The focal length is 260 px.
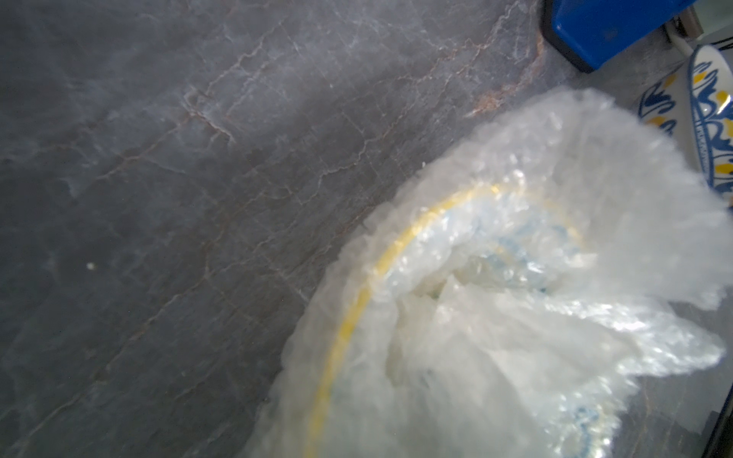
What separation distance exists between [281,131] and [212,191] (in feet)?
0.11

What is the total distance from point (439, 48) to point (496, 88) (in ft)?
0.15

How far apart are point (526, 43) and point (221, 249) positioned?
225 mm

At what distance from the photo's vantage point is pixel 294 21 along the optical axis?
0.11m

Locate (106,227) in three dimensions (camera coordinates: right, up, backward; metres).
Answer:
(-0.082, 0.001, -0.082)

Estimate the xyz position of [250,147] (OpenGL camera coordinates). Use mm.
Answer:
(-45, 31, -101)

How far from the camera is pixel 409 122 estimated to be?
0.437ft

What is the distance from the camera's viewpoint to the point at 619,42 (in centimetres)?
17.4

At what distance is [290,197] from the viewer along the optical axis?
106 millimetres

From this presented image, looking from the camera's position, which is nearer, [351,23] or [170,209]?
[170,209]

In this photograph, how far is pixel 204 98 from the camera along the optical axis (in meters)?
0.10

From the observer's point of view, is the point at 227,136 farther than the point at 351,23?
No

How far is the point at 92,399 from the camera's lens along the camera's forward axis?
0.08 meters

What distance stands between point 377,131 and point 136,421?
0.14m

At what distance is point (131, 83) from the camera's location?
0.283 feet

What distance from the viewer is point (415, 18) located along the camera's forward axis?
138mm

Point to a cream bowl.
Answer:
[467, 238]
